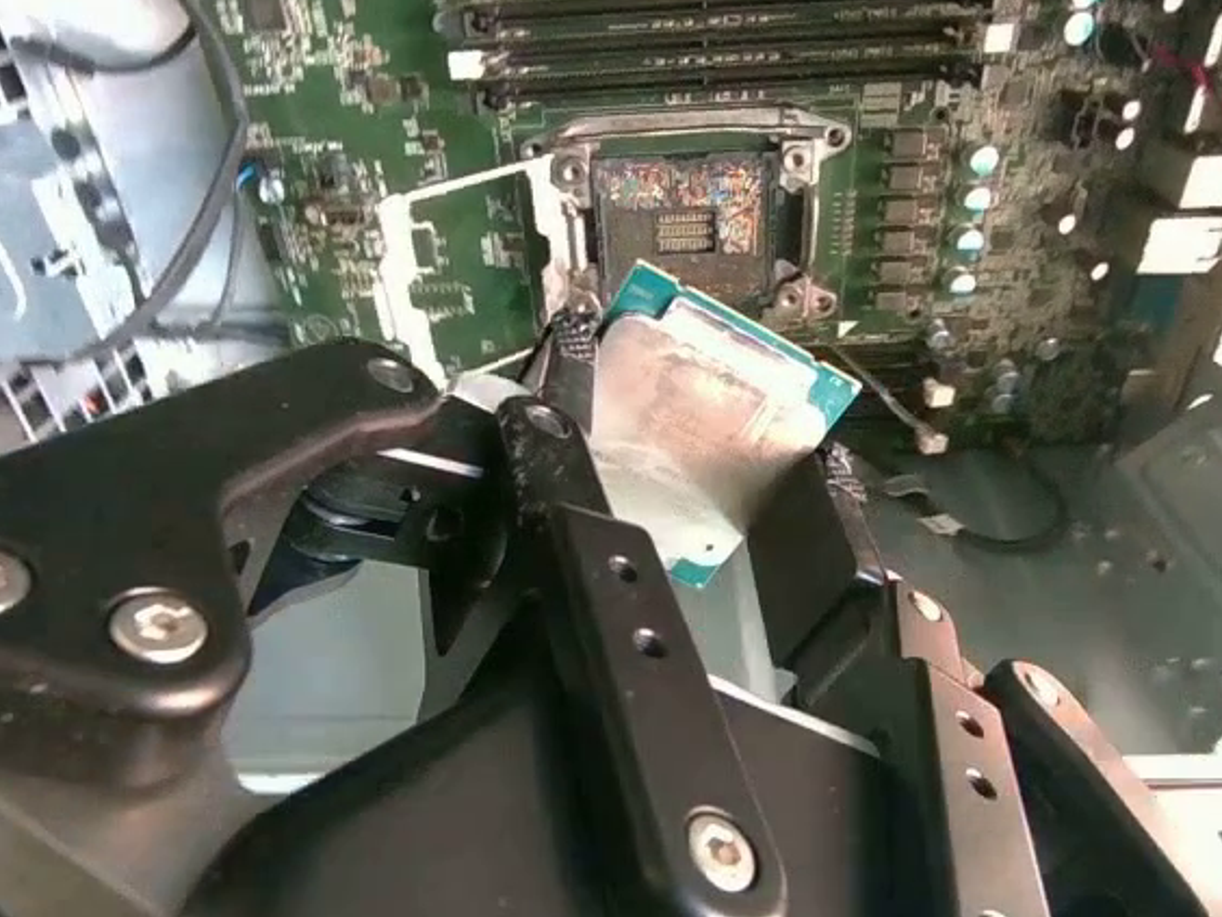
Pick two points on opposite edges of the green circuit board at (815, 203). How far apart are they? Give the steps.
Actual size: about 27.8 cm
Opposite edges: (258, 203), (1119, 203)
Apparent size = 1119 - 258 = 861 px
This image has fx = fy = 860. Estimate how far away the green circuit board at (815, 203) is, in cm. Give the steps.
Distance from the camera = focal length * actual size / apparent size = 860 * 27.8 / 861 = 27.8 cm
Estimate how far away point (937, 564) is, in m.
0.288
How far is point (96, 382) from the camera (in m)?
0.295
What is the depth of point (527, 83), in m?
0.256
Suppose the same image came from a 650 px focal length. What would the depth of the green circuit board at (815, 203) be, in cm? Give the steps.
Distance from the camera = focal length * actual size / apparent size = 650 * 27.8 / 861 = 21.0 cm
